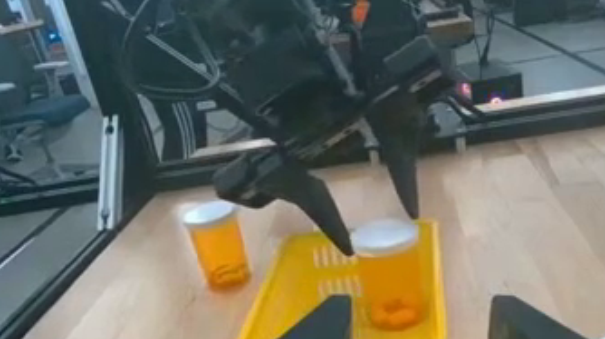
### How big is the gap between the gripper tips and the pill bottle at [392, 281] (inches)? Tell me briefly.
11.0 inches away.

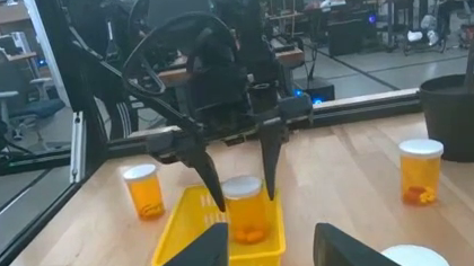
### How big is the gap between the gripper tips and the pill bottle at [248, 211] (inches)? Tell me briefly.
11.0 inches away.

